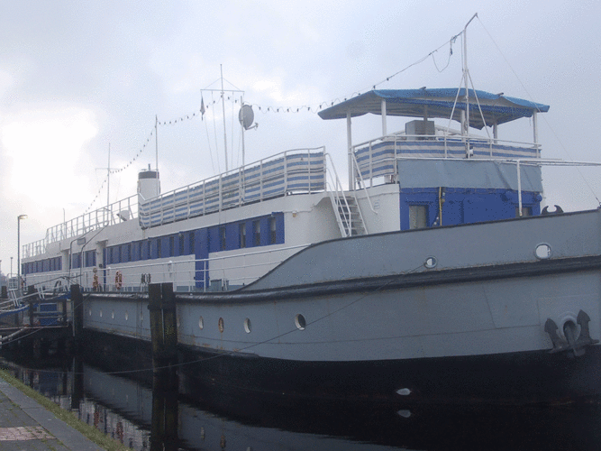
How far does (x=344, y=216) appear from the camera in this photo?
12.8m

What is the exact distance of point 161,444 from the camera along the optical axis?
11.1 m

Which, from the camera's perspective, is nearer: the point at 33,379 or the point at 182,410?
the point at 182,410

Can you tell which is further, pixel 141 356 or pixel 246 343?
pixel 141 356

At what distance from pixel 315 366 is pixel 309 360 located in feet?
0.50

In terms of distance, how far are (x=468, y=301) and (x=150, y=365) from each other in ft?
34.5

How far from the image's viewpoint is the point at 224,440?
10969 millimetres

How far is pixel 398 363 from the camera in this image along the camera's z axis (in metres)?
10.5

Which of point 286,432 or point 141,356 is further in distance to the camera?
point 141,356

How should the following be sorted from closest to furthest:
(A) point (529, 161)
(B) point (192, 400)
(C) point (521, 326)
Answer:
(C) point (521, 326) < (A) point (529, 161) < (B) point (192, 400)

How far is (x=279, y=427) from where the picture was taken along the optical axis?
1130 centimetres

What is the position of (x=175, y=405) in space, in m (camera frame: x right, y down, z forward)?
(-2.56, 3.68, 13.89)

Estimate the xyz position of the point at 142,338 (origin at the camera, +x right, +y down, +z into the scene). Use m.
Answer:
(-4.06, 2.92, 17.57)

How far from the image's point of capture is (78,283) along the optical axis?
25708 millimetres

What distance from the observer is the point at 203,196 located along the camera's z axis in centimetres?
1716

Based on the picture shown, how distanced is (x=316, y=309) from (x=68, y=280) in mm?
17640

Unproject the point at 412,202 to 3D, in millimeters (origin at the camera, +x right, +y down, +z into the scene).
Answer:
(2059, -424, 12256)

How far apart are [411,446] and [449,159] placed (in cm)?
535

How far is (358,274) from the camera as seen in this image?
10692mm

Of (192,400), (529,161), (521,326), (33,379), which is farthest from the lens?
(33,379)

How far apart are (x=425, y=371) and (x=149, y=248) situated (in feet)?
38.4

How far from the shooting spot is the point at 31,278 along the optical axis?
1294 inches

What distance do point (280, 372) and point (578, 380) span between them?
5.06m
